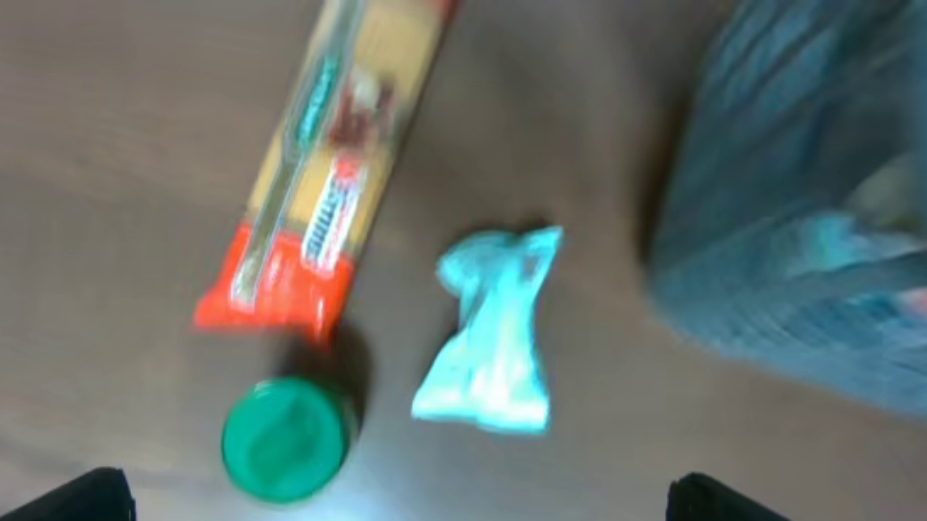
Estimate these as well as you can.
> If the green-lidded jar is dragged toward the light blue packet seen at 483,389, which side of the green-lidded jar trails, right or left?
[A] left
[B] right
[A]
> Suppose the light blue packet seen at 483,389 and the green-lidded jar swapped positions. From the camera's view, which side of the green-lidded jar would the light blue packet seen at 483,389 sit on, left or right?
[A] right
[B] left
[B]
